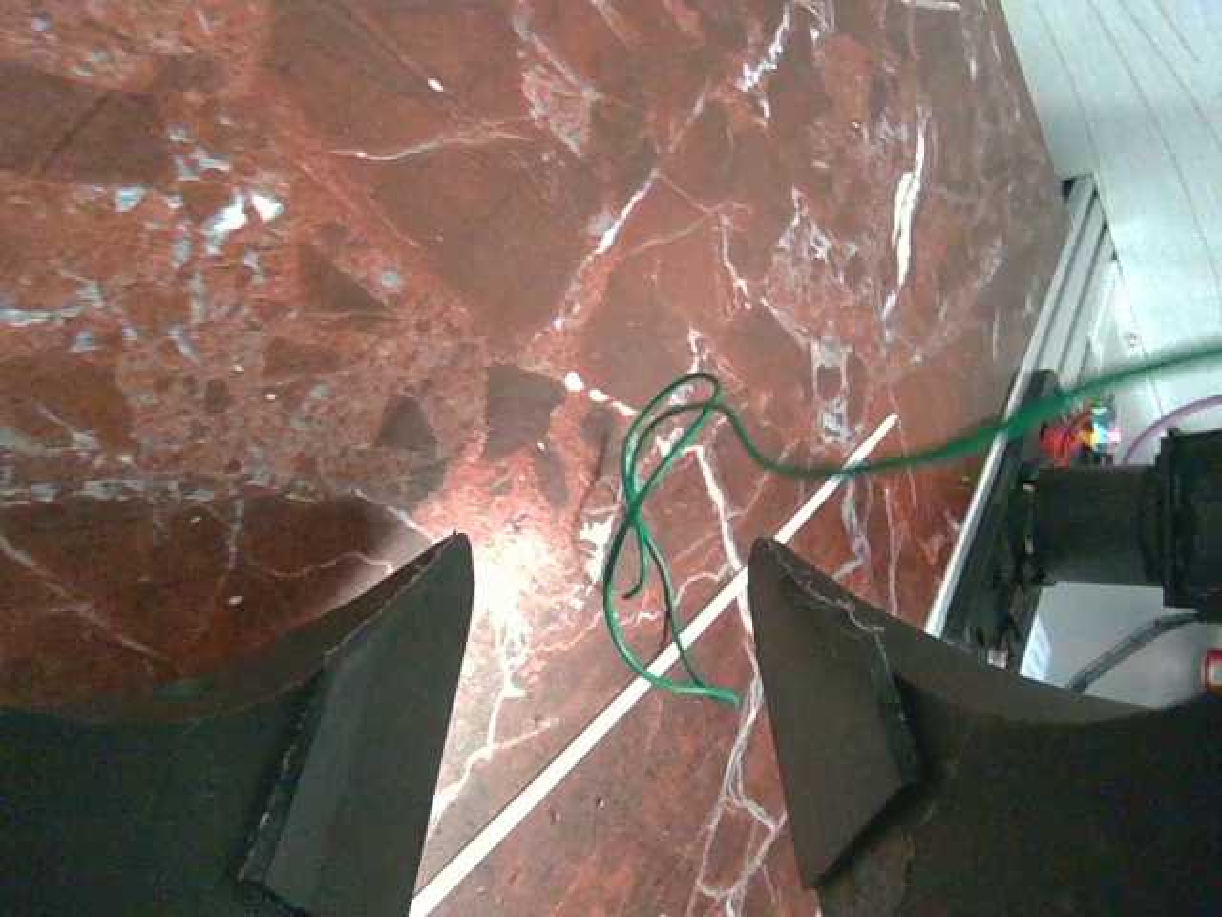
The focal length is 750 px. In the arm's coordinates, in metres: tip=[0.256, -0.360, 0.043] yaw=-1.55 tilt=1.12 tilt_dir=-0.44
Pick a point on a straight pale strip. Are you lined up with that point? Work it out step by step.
Straight pale strip: at (506, 820)
Spot straight below the gripper: (458, 542)
Gap right in the picture: about 0.015 m
Gap up in the picture: about -0.071 m
Picture right, in the arm's axes = (cos(yaw), sin(yaw)) = (cos(-1.55), sin(-1.55)) = (0.021, -1.000)
Picture up, in the arm's axes = (-sin(yaw), cos(yaw)) = (1.000, 0.021)
Move = gap right * picture right + gap up * picture up = 0.015 * (0.021, -1.000) + (-0.071) * (1.000, 0.021) = (-0.071, -0.016) m
Goal = tip + move = (0.256, -0.360) + (-0.071, -0.016) = (0.185, -0.376) m
Distance to move = sqrt((-0.071)^2 + (-0.016)^2) = 0.073 m
Lined up (within 0.02 m)? 0.073 >= 0.02, so no
